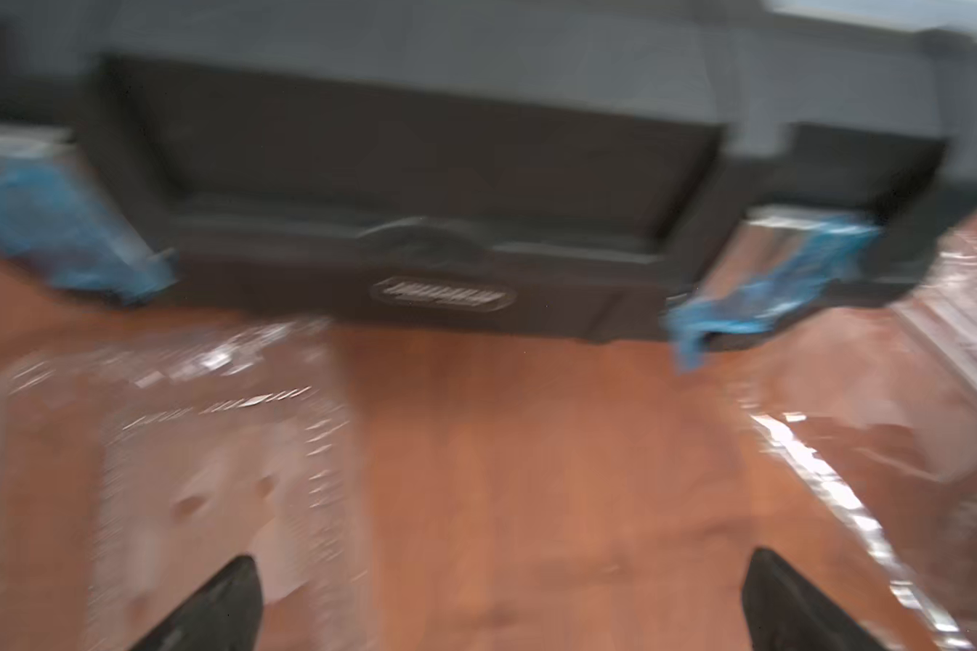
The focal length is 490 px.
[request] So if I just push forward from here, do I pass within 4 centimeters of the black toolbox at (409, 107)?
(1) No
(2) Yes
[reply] (1)
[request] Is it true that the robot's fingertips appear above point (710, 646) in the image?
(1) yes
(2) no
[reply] (1)
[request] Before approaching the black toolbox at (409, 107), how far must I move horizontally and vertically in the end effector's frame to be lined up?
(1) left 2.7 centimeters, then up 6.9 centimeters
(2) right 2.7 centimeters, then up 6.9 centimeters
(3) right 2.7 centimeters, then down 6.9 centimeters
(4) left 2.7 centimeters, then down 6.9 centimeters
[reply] (1)
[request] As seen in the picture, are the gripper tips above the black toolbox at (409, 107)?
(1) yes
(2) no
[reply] (2)
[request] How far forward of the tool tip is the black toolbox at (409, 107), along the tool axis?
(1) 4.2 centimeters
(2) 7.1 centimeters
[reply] (2)
